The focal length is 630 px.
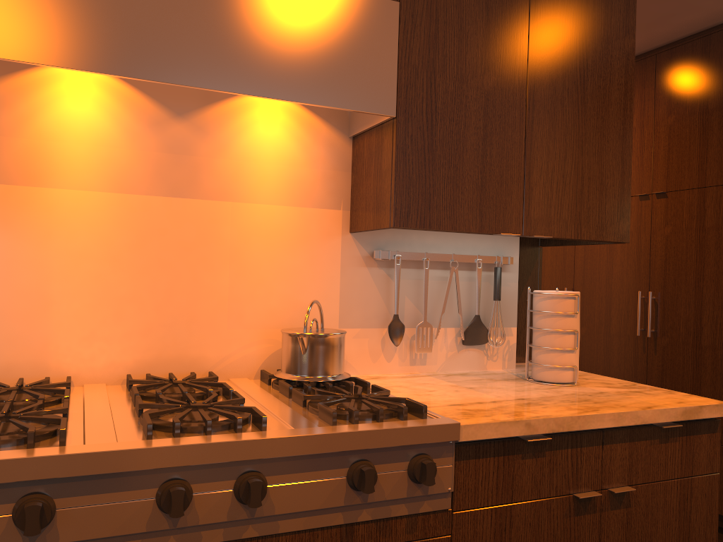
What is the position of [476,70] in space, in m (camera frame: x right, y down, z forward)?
(0.34, -0.59, 1.83)

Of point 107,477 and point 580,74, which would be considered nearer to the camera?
point 107,477

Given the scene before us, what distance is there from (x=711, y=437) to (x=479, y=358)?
74 centimetres

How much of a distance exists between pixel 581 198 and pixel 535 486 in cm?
94

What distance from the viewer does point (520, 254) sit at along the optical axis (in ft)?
8.00

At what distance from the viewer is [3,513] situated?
1.04m

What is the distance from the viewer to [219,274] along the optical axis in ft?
6.02

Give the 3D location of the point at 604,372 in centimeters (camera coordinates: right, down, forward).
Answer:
(148, 62, 382)

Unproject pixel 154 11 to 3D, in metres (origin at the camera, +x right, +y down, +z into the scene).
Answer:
(-0.48, -0.61, 1.46)

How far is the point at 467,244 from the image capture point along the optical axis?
219 centimetres

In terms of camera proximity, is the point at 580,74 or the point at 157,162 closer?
the point at 157,162

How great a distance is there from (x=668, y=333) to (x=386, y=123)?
2410mm

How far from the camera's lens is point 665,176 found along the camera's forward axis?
3.46 metres

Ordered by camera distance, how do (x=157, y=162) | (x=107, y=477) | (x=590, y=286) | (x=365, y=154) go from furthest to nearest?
1. (x=590, y=286)
2. (x=365, y=154)
3. (x=157, y=162)
4. (x=107, y=477)

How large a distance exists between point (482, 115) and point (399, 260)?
0.52 meters

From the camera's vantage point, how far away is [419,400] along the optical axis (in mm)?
1642

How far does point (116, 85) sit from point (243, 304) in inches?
27.8

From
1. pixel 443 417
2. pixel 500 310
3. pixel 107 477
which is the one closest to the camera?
pixel 107 477

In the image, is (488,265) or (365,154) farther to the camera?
(488,265)

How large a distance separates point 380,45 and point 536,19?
55 cm

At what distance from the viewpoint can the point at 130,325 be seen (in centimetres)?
174

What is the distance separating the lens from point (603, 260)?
3.86 metres

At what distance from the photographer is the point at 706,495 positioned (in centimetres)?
175
